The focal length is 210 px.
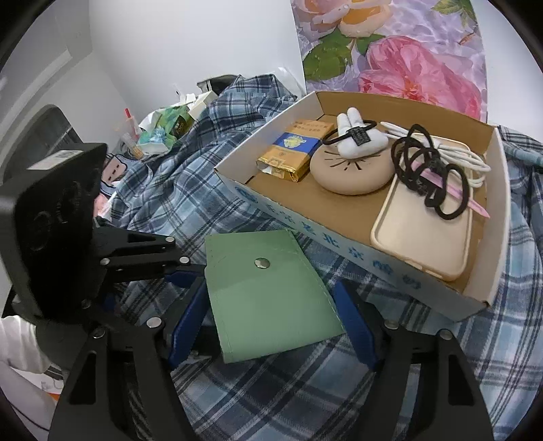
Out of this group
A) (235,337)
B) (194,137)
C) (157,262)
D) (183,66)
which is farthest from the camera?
(183,66)

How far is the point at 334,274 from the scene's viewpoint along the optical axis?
5.24 inches

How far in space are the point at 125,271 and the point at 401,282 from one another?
0.588 feet

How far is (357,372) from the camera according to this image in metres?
0.088

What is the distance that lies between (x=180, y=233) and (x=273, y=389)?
0.180m

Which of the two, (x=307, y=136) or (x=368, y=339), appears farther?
(x=307, y=136)

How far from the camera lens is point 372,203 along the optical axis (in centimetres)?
15.1

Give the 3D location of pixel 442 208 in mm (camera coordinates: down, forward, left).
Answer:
(-14, 118, -131)

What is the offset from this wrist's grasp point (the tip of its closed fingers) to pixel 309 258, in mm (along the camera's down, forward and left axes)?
(-13, 20, -27)

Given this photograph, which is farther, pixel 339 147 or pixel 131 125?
pixel 131 125

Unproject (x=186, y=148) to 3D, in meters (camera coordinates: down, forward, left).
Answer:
(-0.146, 0.345, 0.155)

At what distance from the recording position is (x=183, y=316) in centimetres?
7.9

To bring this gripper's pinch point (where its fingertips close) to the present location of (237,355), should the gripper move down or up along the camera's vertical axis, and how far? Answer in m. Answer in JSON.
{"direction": "down", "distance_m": 0.020}

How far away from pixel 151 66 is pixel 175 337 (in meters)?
1.342

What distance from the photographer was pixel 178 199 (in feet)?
0.948

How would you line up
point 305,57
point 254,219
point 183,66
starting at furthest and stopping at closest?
point 183,66 > point 305,57 > point 254,219

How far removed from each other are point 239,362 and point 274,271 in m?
0.068

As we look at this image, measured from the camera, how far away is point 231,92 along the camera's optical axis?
355 millimetres

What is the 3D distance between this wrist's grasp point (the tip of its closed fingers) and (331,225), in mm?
65

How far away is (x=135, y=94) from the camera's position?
1322mm

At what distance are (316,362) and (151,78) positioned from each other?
4.814 ft

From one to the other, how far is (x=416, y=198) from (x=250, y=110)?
0.328 m

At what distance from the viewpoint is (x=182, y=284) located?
142mm

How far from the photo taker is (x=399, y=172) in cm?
14.0

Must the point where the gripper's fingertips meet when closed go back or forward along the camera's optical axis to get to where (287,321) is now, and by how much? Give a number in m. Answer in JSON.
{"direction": "back", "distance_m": 0.035}

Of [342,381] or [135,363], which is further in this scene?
[342,381]

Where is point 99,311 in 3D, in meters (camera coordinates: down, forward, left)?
(0.049, 0.082, 0.098)
